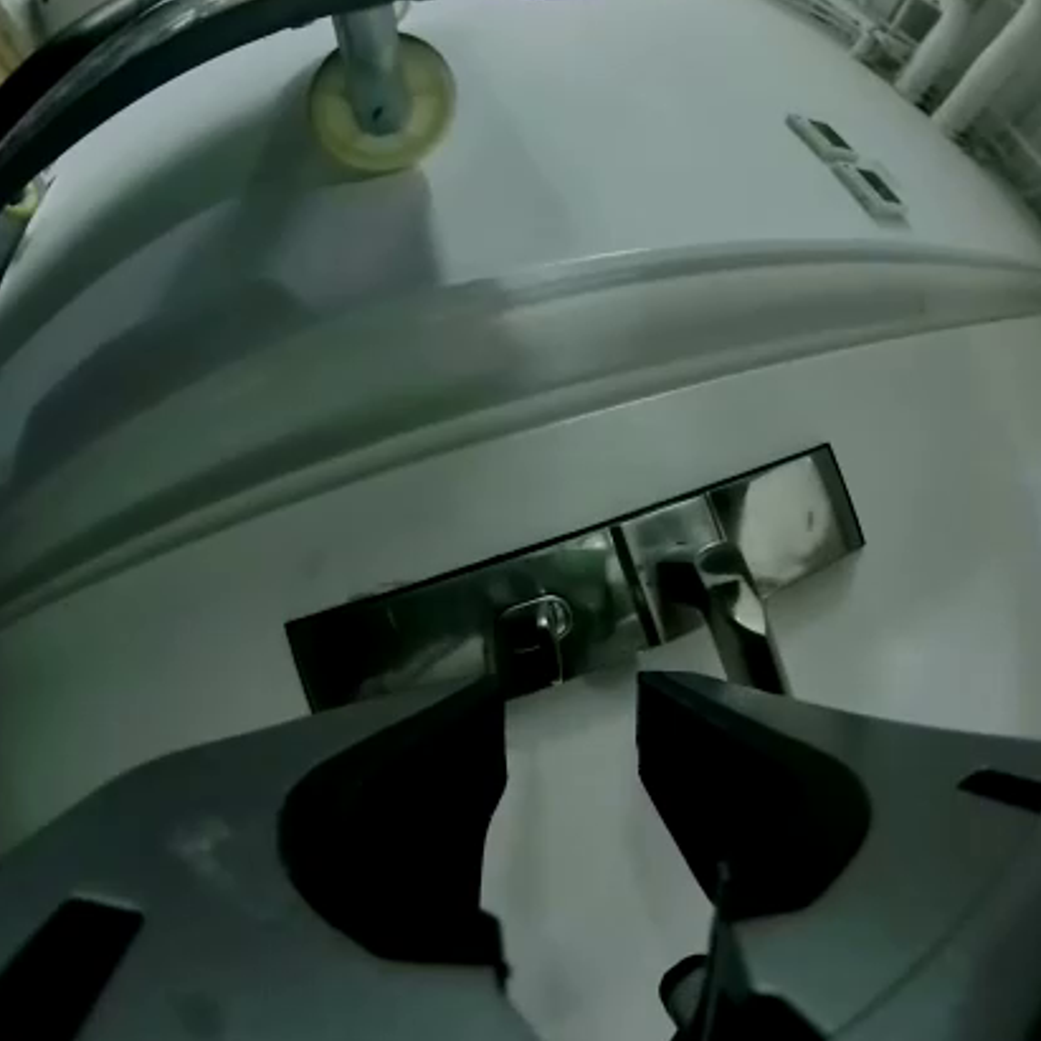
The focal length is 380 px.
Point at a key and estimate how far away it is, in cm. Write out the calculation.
Pixel: (535, 637)
Edges: (495, 647), (561, 647)
Apparent span = 561 - 495 = 66 px
Physical span ≈ 3.1 cm
Depth = focal length * physical span / apparent span = 380 * 3.1 / 66 = 17.8 cm
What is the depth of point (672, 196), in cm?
28.2
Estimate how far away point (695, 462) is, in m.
0.20
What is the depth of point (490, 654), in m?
0.17
